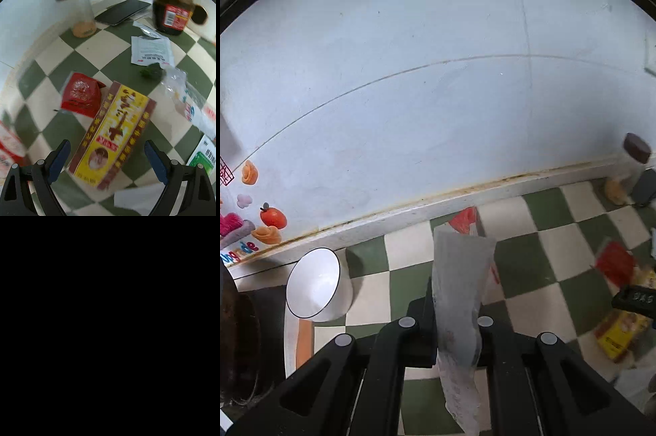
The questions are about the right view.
In the real scene, the white bowl @ 315,285 and the green-and-white checked table @ 536,268 are separated by 379 mm, point to point.
The estimated depth of the green-and-white checked table @ 536,268 from the camera is 284 mm.
As the crow flies, point 439,386 to point 419,255 is 211 mm.
From the viewpoint of this photo, the white bowl @ 315,285 is 312 mm away.
The distance from the camera to point 436,319 is 79 mm.
The distance of point 312,294 from point 436,319 is about 328 mm.
The camera's distance to point 439,386 comes out to 200 mm.
The distance from point 488,201 to point 348,157 is 253 mm.
